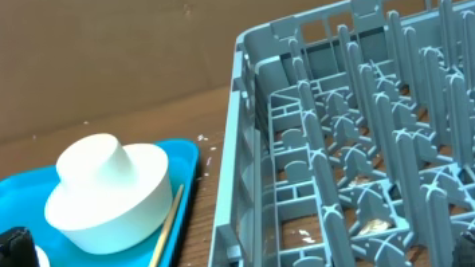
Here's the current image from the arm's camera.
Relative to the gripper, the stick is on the left.
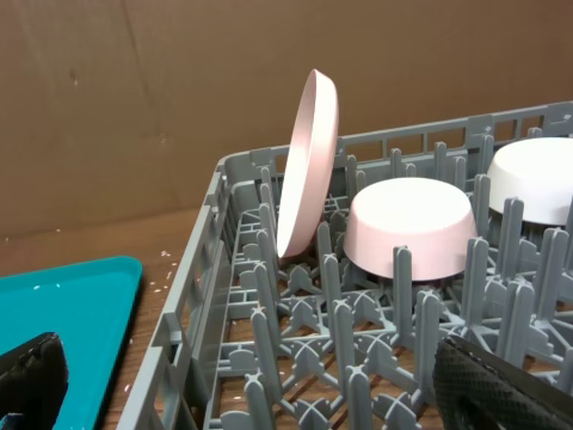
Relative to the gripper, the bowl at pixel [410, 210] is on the right.
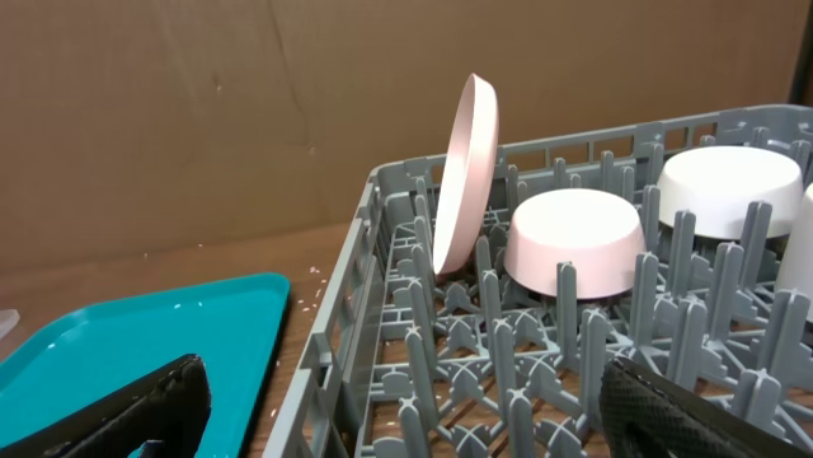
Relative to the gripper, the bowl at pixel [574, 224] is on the right.
